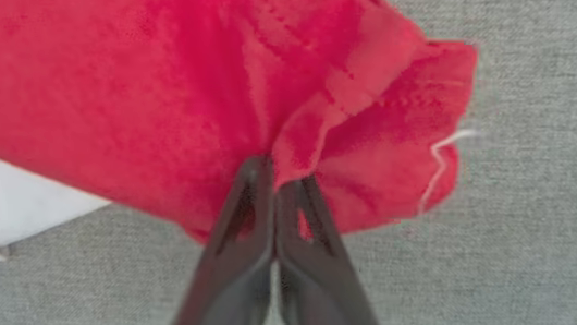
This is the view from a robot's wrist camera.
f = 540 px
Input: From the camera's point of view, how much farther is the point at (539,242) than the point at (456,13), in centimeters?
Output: 2.2
